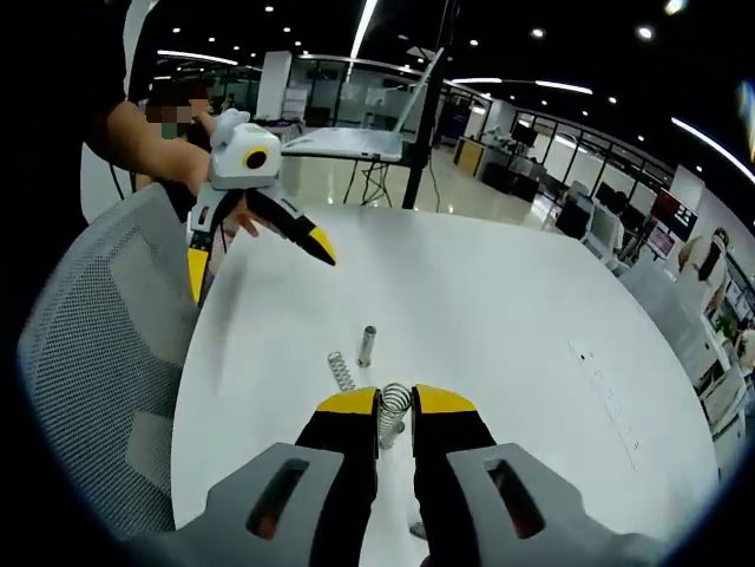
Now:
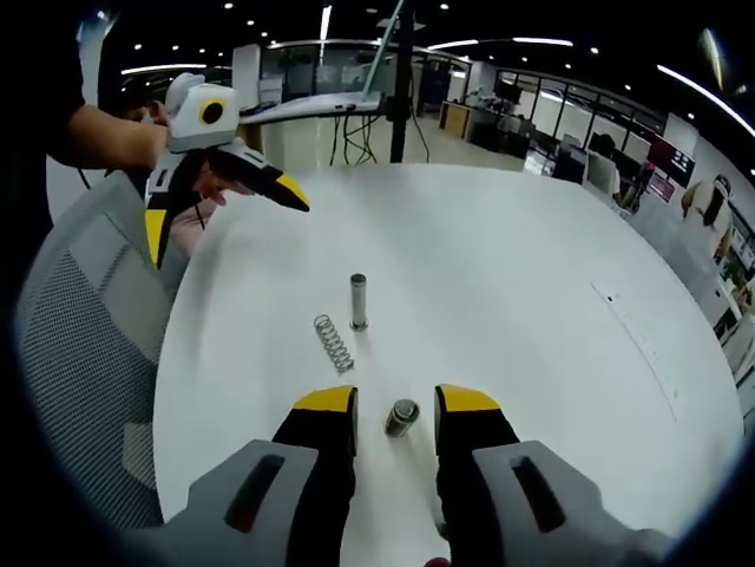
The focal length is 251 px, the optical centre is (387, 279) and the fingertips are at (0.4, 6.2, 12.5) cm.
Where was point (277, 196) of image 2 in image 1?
[307, 246]
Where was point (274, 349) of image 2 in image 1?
[291, 375]
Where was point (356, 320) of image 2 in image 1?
[362, 359]
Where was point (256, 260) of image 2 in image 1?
[279, 295]
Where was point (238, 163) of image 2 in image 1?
[274, 208]
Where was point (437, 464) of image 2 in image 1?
[413, 466]
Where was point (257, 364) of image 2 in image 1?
[275, 387]
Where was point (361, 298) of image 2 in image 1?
[369, 344]
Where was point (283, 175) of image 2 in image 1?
[315, 228]
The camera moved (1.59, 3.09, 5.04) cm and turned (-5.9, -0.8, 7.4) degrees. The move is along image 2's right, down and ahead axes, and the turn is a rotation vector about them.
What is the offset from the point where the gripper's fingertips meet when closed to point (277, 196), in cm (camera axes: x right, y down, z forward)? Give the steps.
Same point in image 1: (307, 246)
Lens distortion: too large to triangulate
Estimated depth ≈ 22.4 cm
Right of the camera ≈ -10.9 cm
Down from the camera ≈ -8.3 cm
Offset = (right, down, depth) - fingertips = (-10.9, -8.3, 22.4) - (0.4, 6.2, 12.5) = (-11.3, -14.5, 9.9) cm
Is that point where the fingertips would close? no
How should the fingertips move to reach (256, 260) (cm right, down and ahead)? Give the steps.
Same point in image 1: (279, 295)
Lens distortion: too large to triangulate
Estimated depth ≈ 27.8 cm
Right of the camera ≈ -16.1 cm
Down from the camera ≈ -2.4 cm
Offset = (right, down, depth) - fingertips = (-16.1, -2.4, 27.8) - (0.4, 6.2, 12.5) = (-16.5, -8.6, 15.3) cm
Is that point where the fingertips would close? no
